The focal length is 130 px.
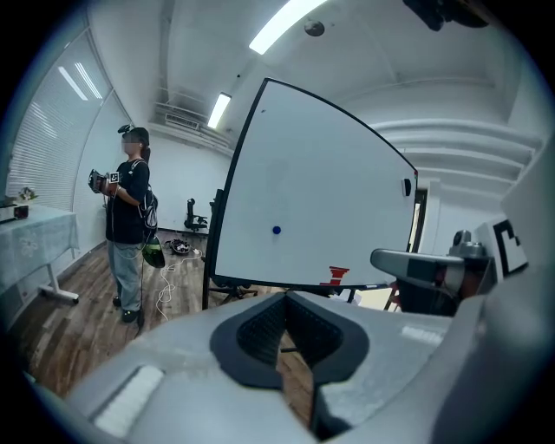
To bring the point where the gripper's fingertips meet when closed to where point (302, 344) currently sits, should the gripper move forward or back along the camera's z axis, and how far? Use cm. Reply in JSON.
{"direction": "back", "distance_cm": 3.2}

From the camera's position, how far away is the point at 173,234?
320.7cm

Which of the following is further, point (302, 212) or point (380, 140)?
point (380, 140)

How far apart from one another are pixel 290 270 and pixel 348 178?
0.500 meters

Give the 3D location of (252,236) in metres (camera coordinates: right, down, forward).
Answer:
(-0.103, 0.046, 0.484)

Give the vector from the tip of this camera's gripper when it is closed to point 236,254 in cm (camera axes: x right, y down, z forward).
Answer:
(-17.5, 6.3, 36.6)

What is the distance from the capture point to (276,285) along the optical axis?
530 mm

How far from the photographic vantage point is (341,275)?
0.602 m

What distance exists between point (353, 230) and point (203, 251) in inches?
123.34

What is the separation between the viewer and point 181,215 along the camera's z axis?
3297mm

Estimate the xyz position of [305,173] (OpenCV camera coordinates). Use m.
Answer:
(0.103, -0.209, 0.508)

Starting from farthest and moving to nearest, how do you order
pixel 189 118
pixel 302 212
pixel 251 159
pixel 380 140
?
pixel 189 118
pixel 380 140
pixel 302 212
pixel 251 159

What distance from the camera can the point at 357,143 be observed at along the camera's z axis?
1.827ft

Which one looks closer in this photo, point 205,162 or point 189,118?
point 189,118

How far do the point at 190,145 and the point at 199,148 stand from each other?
0.287 metres

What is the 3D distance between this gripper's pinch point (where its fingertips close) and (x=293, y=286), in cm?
49.6

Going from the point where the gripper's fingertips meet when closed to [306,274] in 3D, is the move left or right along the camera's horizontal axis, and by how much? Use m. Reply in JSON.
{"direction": "right", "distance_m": 0.108}

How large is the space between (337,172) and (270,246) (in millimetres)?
441

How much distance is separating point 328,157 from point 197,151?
430.7cm

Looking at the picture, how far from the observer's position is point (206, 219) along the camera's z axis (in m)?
3.725

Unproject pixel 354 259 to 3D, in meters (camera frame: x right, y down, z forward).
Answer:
(0.381, 0.185, 0.611)

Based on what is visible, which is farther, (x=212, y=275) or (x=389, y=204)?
(x=389, y=204)

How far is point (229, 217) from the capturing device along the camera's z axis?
45.7 centimetres

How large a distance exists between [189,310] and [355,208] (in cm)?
172.6

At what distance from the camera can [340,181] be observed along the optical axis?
1.803 feet

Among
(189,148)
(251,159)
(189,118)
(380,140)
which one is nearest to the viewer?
(251,159)

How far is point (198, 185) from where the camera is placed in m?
3.459
